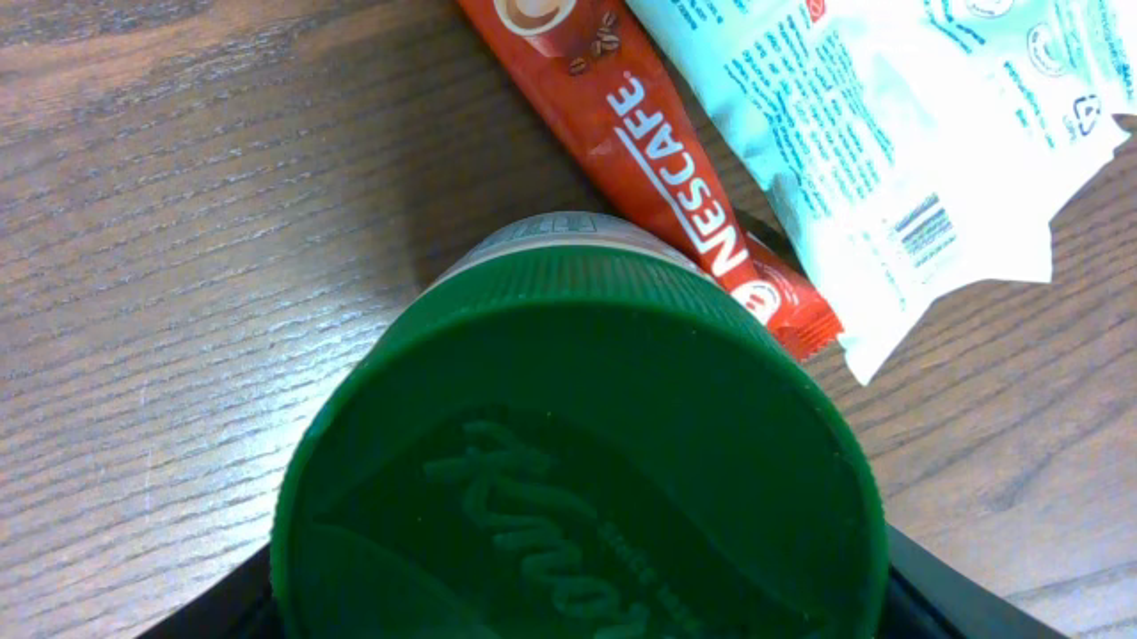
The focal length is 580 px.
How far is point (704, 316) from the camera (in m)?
0.060
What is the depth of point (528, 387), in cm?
6.2
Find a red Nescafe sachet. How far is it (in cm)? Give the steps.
Location: (658, 160)
Endpoints: (608, 198), (695, 134)
Size in pixels = √((695 − 608)² + (198 − 134)²) = 108 px
True size ≈ 2.3 cm
Depth = focal length × true size ÷ size in pixels = 580 × 2.3 ÷ 108 = 12.4 cm
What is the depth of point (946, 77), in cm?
12.3
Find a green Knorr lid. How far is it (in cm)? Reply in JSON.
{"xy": [578, 464], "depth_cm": 6.4}
